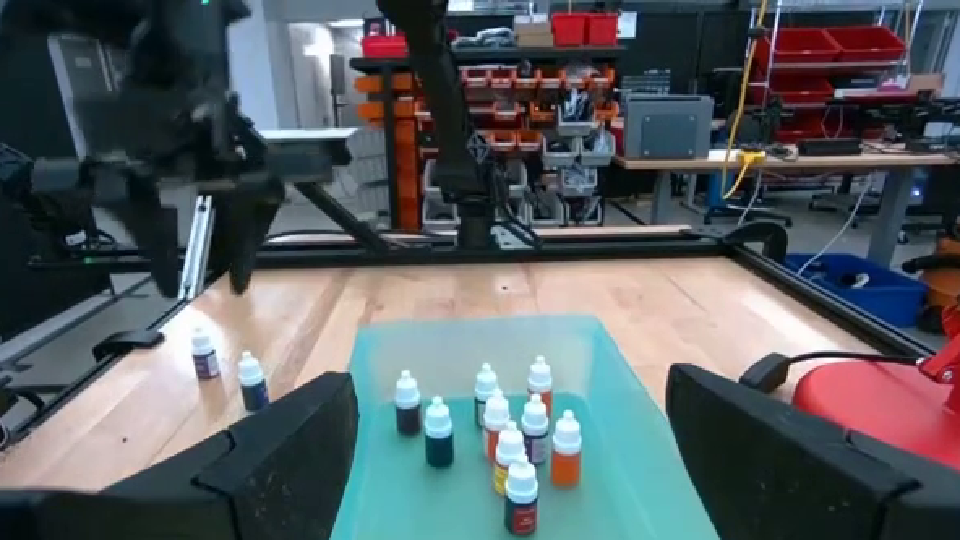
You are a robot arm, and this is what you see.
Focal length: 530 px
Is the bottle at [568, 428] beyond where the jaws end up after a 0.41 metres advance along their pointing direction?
no
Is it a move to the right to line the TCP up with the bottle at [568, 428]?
yes
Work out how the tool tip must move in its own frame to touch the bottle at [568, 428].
right 0.052 metres, down 0.134 metres, forward 0.175 metres
